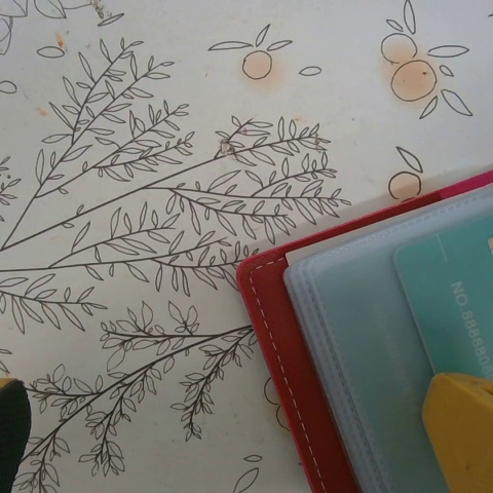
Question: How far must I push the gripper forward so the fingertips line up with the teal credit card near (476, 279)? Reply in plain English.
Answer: Measured along the approach axis, the fingertips are short of the teal credit card near (476, 279) by 0.013 metres.

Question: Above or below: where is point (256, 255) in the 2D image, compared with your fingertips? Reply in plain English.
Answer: In the 2D image, point (256, 255) is above the fingertips.

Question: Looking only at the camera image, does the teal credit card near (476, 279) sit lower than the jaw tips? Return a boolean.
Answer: False.

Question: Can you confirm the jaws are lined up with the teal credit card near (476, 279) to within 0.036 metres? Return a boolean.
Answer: false

